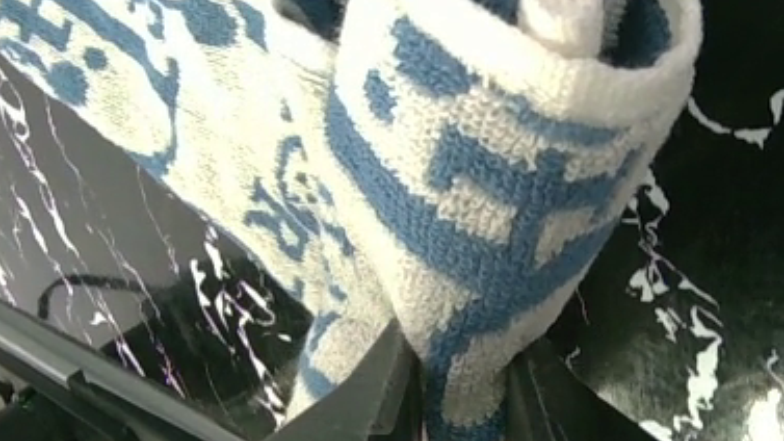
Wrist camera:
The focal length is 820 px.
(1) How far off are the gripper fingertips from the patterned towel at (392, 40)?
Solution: Distance is 6.3 cm.
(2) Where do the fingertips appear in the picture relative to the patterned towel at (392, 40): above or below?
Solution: In the picture, the fingertips are below the patterned towel at (392, 40).
